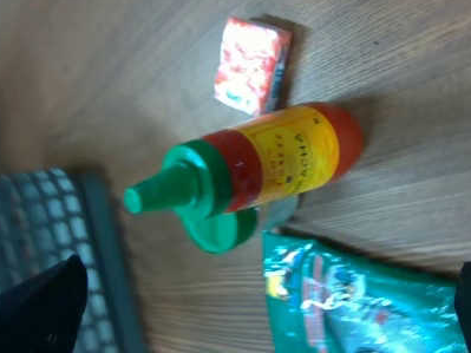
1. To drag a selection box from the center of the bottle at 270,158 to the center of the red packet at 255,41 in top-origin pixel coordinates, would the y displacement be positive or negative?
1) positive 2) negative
2
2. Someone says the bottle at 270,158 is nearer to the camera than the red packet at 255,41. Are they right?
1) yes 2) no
1
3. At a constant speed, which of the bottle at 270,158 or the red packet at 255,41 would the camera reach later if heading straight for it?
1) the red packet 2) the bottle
1
